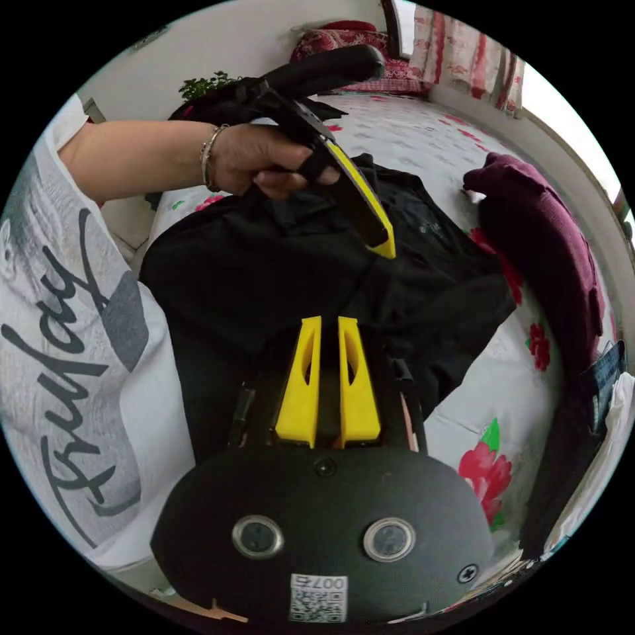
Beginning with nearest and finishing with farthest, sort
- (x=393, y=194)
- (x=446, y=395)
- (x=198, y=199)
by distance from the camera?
(x=446, y=395) → (x=393, y=194) → (x=198, y=199)

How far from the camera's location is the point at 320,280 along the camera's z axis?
26.3 cm

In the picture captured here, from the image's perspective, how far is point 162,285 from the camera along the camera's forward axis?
0.303 m

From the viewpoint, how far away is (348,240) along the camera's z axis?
27.9 cm

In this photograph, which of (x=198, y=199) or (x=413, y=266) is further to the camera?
(x=198, y=199)

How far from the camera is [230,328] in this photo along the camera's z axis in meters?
0.261

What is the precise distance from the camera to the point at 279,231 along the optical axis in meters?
0.293

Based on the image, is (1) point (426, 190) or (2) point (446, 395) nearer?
(2) point (446, 395)

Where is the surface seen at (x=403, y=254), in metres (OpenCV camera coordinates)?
(0.142, -0.111, 0.268)

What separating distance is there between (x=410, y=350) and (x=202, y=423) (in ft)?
1.035

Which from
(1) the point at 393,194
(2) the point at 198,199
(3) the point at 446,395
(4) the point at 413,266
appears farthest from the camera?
(2) the point at 198,199

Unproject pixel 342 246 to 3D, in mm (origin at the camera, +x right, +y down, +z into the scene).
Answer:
(43, -122, 275)

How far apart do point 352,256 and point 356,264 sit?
0.015 meters

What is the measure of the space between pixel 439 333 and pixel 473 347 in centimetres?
6.4

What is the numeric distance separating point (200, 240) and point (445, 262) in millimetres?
461

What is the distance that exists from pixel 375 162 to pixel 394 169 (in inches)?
2.17

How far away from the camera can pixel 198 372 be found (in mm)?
248

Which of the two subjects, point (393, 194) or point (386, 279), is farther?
point (393, 194)

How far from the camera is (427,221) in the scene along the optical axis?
0.289m

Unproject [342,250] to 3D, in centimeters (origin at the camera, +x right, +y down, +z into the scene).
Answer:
(4.1, -11.4, 27.4)

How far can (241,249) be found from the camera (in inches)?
11.60

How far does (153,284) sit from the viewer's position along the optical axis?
0.307 meters

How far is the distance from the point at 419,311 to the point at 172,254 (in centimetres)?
48.6
